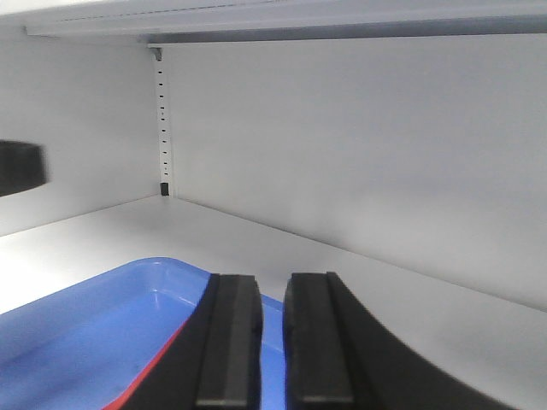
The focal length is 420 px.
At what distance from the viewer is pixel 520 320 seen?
16.30 inches

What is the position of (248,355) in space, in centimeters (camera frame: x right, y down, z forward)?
(-0.5, 3.5, 9.1)

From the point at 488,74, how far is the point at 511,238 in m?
0.17

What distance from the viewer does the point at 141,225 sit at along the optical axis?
0.63 meters

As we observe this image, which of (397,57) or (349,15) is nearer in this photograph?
(349,15)

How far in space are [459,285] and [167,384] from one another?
0.47m

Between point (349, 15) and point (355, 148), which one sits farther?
point (355, 148)

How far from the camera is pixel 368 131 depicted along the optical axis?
20.24 inches

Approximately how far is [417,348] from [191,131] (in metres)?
0.49

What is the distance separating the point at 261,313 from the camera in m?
0.10

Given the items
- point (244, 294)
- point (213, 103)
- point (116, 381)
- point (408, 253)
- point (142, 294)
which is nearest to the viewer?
point (244, 294)

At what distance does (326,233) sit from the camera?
22.96 inches

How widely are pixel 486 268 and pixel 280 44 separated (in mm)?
372

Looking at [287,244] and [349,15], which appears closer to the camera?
[349,15]

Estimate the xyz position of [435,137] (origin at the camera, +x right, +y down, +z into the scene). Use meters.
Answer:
(0.178, -0.060, 0.466)

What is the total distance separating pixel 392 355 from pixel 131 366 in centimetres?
31.5

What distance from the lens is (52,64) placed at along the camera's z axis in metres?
0.59

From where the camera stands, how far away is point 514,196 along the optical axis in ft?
1.41

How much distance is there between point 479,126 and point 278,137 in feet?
0.86

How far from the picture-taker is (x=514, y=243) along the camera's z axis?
0.44m

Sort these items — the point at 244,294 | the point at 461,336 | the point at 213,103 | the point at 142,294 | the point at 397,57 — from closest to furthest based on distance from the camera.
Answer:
the point at 244,294
the point at 461,336
the point at 142,294
the point at 397,57
the point at 213,103

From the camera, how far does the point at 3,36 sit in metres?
0.54

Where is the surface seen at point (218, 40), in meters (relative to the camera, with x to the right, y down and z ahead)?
(-0.082, -0.226, 0.632)
